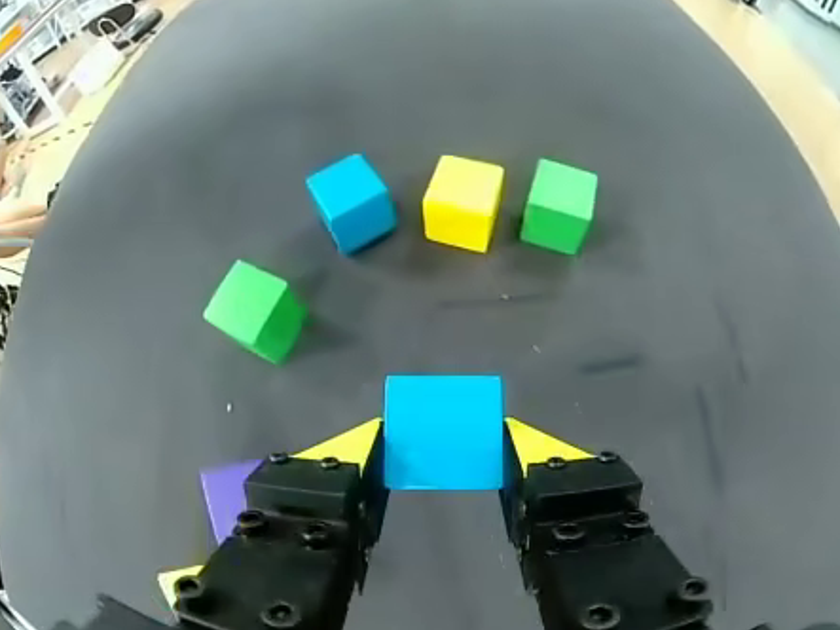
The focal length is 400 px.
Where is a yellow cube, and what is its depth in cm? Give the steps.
Pixel: (465, 188)
Edge pixels: (451, 243), (471, 160)
Size in pixels = √((471 - 451)² + (243 - 160)²) = 85 px
Real size ≈ 4.0 cm
Depth = focal length · real size / size in pixels = 400 · 4.0 / 85 = 18.8 cm
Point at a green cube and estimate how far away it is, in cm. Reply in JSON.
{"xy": [253, 306], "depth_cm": 14.5}
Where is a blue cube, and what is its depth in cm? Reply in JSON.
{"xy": [442, 420], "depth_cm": 9.7}
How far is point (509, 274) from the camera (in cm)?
18.9
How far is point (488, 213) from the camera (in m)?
0.169
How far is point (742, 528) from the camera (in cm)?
12.9
